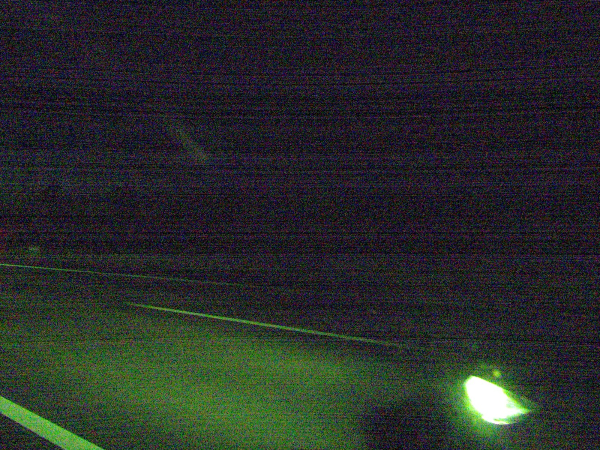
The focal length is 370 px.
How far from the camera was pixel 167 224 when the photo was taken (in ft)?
146

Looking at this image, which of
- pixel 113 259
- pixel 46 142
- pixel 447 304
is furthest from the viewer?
pixel 46 142

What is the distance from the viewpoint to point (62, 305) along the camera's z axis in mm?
7993

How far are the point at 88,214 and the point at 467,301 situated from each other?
6018 cm

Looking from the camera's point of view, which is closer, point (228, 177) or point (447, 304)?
point (447, 304)

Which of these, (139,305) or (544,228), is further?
(544,228)

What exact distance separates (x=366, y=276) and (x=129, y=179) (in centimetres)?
4954

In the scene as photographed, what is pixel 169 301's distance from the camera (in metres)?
8.64

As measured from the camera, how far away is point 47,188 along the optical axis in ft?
183

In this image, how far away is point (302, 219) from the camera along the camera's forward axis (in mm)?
42265

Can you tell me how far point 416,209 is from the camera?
43.1m

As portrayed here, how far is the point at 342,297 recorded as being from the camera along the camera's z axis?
9313 millimetres

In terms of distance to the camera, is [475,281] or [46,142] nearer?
[475,281]

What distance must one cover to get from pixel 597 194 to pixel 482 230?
24.1 metres

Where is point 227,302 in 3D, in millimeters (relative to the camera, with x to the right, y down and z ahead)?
(-1697, 1744, 8520)

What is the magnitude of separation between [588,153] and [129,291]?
2564cm

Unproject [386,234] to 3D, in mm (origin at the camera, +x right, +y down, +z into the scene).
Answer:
(8963, 980, 38518)

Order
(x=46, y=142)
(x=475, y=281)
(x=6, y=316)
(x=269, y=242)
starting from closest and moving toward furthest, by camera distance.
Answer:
(x=6, y=316)
(x=475, y=281)
(x=269, y=242)
(x=46, y=142)

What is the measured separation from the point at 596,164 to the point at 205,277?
2194 cm

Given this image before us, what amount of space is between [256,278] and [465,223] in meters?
36.7

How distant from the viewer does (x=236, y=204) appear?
42239 mm

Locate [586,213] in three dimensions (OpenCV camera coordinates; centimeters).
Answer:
(1558, -57, 2025)

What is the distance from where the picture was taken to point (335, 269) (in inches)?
576
